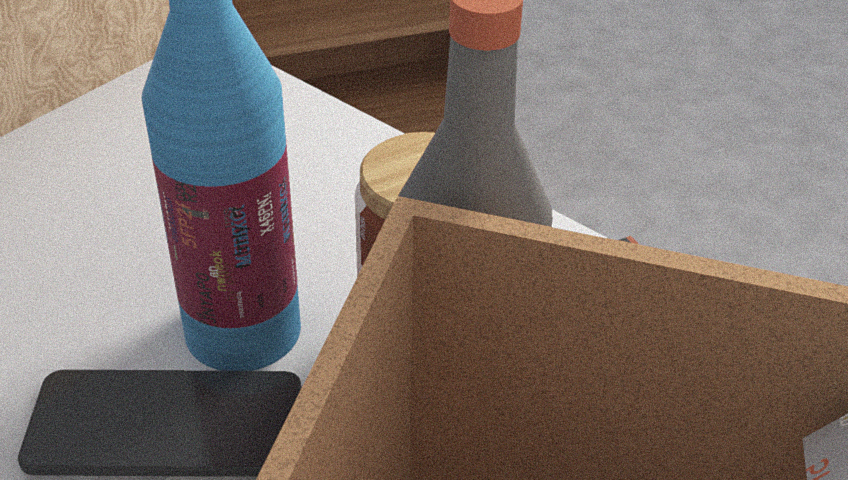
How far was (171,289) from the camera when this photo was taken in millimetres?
749

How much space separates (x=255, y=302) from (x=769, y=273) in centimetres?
32.3

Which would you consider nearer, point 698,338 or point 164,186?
point 698,338

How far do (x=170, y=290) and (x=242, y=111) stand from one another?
8.52 inches

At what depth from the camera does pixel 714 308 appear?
0.455 m

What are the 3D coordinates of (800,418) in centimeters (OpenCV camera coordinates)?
(16.5, 7.8, 48.1)

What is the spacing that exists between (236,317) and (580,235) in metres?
0.273

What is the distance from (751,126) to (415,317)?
6.208 feet

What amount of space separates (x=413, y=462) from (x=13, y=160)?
1.486 ft

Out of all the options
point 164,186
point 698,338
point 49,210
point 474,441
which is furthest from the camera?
point 49,210

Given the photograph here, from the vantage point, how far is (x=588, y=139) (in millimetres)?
2211

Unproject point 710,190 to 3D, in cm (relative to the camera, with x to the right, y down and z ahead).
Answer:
(54.7, -9.5, 209.4)

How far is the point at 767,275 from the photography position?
1.459 ft

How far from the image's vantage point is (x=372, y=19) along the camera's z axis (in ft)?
5.555

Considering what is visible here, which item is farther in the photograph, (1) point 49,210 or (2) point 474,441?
(1) point 49,210

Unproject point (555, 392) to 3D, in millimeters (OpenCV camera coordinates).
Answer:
(62, 72, 515)

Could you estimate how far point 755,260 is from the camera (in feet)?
6.385

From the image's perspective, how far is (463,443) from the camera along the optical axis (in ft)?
1.834

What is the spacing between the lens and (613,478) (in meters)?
0.543

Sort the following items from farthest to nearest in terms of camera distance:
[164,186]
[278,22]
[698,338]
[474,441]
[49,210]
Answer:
[278,22], [49,210], [164,186], [474,441], [698,338]

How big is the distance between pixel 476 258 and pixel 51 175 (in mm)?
482

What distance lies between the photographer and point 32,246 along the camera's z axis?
779mm

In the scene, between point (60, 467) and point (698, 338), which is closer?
point (698, 338)
